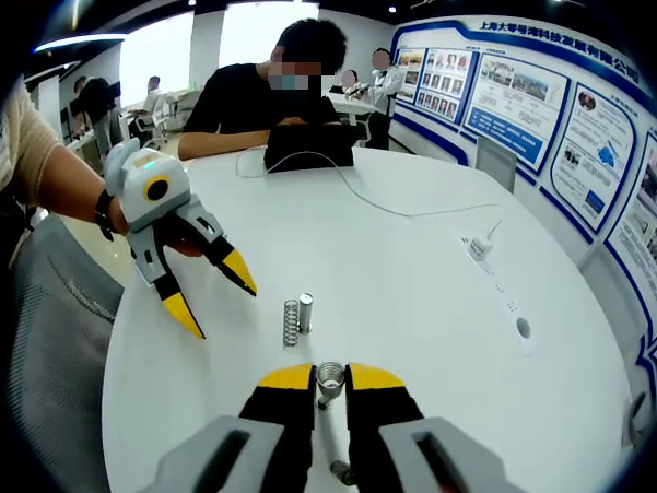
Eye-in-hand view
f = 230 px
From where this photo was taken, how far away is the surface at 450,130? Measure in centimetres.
approx. 235.2 cm
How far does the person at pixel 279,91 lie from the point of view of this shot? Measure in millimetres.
approx. 571 mm
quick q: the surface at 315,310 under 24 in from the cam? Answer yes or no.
yes
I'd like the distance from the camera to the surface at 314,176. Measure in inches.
approx. 20.3 in
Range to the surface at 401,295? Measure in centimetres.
approx. 29.1 cm
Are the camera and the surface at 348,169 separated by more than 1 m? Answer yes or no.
no
